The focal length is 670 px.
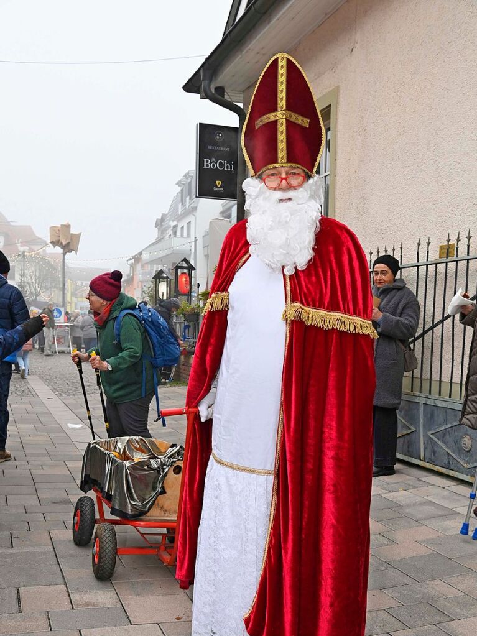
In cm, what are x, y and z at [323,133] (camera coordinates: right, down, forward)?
(36, -79, 285)

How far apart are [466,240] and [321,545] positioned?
4101 millimetres

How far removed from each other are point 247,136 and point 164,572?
2468 millimetres

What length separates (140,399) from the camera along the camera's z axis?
489 cm

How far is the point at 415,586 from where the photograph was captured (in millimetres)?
3627

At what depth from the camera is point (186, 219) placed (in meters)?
58.1

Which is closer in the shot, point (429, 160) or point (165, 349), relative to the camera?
point (165, 349)

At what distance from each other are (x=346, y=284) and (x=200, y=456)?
3.26ft

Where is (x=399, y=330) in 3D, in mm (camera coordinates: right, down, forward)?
(1372, 106, 5715)

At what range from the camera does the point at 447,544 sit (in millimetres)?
4293

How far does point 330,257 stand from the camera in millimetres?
2652

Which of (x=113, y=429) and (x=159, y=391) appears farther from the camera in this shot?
(x=159, y=391)

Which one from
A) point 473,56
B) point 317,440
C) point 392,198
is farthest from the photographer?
point 392,198

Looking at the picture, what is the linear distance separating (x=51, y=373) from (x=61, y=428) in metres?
8.29

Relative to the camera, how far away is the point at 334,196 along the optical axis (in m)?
8.23

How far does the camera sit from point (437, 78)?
20.8 feet

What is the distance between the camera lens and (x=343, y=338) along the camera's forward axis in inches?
101

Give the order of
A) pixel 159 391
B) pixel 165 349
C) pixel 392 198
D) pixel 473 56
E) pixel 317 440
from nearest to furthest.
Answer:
pixel 317 440 → pixel 165 349 → pixel 473 56 → pixel 392 198 → pixel 159 391

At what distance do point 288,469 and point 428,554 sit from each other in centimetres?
207

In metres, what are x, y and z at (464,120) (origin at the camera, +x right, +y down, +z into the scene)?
(2.01, -1.76, 5.96)

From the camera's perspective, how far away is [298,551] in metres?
2.48

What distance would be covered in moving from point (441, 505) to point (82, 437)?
14.6 ft

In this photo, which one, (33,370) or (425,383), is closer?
(425,383)
